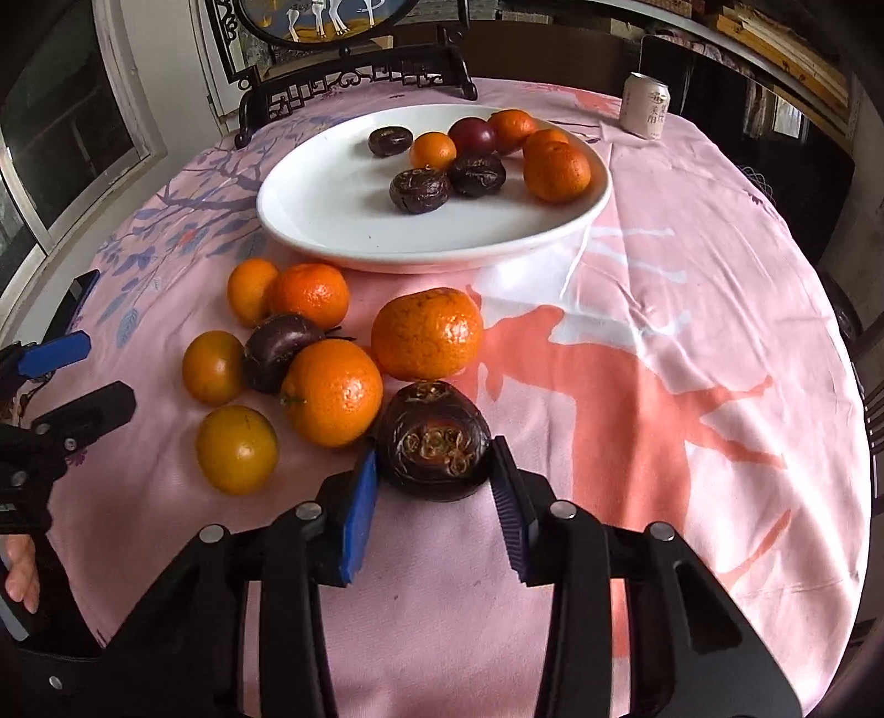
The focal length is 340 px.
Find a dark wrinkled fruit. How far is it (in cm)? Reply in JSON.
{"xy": [434, 437], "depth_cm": 10.7}
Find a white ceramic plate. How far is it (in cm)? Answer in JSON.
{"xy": [326, 202], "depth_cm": 22.7}
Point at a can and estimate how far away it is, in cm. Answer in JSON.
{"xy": [642, 108], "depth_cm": 28.2}
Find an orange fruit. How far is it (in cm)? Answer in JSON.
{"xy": [332, 387], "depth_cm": 11.2}
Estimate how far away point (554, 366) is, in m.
0.146
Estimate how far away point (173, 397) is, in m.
0.151
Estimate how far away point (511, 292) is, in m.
0.171
